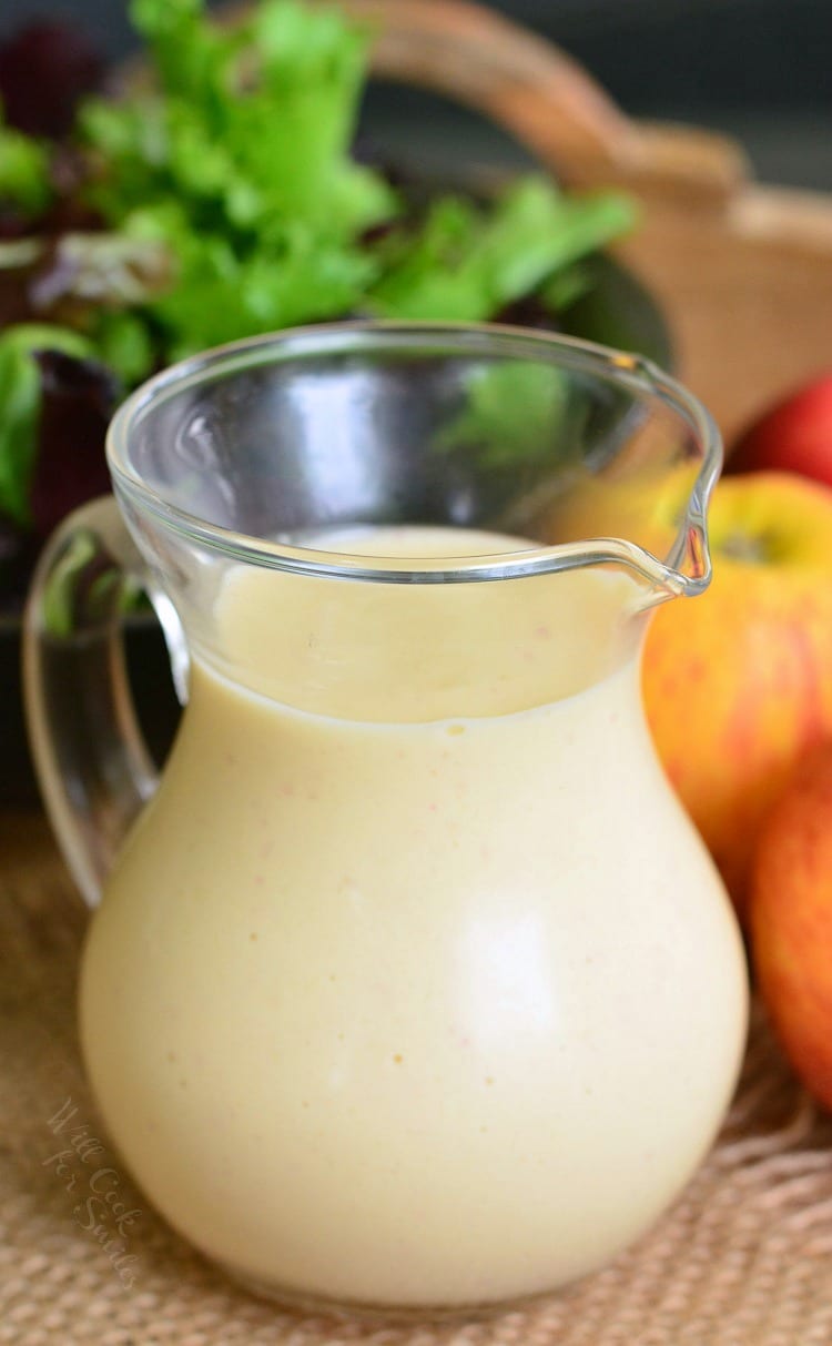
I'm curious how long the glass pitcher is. 12.9 centimeters.
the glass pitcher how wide 8.0 centimeters.
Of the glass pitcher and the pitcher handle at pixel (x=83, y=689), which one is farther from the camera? The pitcher handle.
